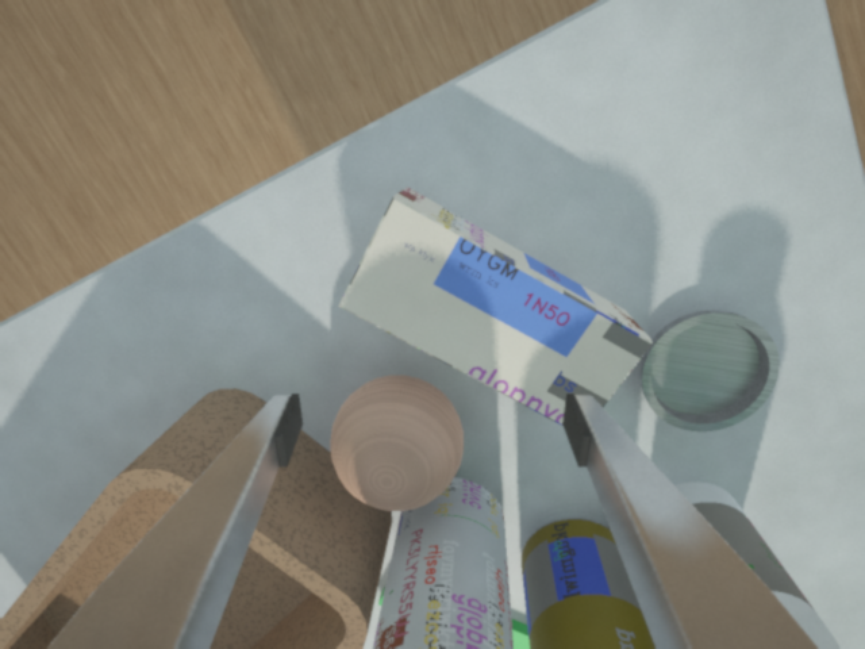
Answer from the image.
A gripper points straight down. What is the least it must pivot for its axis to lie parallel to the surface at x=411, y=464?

67°

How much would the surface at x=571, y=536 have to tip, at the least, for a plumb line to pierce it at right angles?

90°

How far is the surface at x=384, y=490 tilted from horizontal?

9°

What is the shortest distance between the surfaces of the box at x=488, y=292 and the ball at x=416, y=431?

18 millimetres

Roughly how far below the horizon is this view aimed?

70°

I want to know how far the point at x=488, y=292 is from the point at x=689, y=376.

110 millimetres

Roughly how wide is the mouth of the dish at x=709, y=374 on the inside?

48 millimetres

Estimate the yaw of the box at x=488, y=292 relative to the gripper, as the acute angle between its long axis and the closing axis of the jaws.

28°

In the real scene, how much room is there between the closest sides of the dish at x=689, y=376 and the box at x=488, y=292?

16 millimetres

